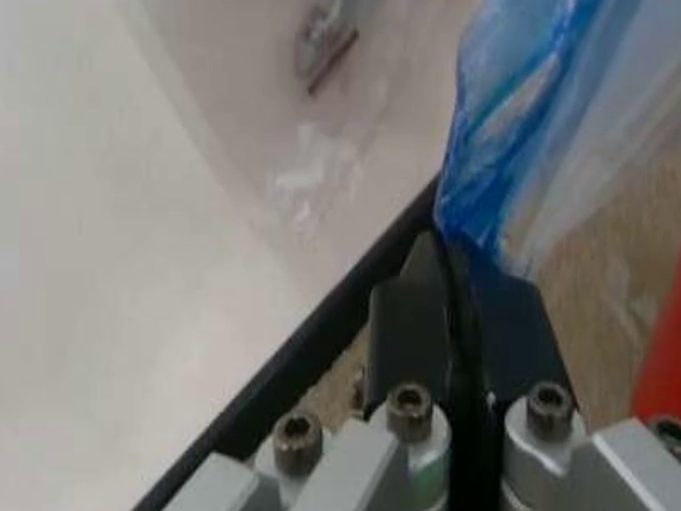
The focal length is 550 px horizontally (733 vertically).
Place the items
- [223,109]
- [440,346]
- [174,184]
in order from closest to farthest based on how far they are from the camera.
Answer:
[440,346], [223,109], [174,184]

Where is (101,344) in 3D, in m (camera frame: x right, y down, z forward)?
(-0.152, 0.043, 0.370)

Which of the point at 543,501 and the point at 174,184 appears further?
the point at 174,184

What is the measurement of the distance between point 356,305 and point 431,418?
15.95 inches

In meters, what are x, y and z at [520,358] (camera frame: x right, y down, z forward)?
(0.034, 0.014, 0.100)

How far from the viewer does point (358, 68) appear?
1.030 ft

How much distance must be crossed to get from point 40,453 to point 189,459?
0.362 ft

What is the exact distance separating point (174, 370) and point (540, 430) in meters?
0.362

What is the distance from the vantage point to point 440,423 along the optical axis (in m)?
0.091

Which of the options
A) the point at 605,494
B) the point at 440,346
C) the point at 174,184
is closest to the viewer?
the point at 605,494

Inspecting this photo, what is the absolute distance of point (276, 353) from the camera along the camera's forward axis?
46.5 centimetres

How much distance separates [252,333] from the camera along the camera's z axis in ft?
1.446

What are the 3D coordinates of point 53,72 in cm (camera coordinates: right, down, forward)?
(-14.2, -6.8, 29.2)

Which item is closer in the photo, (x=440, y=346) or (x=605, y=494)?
(x=605, y=494)

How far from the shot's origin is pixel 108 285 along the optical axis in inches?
13.99

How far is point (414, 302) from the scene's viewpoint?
11.5 cm

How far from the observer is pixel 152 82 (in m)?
0.320

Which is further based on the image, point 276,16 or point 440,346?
point 276,16

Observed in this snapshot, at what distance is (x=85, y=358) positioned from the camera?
368 millimetres

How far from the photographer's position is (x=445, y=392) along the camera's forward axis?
96mm

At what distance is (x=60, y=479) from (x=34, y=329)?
0.325ft

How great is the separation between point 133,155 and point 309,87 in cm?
11.1

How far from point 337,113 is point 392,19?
60mm
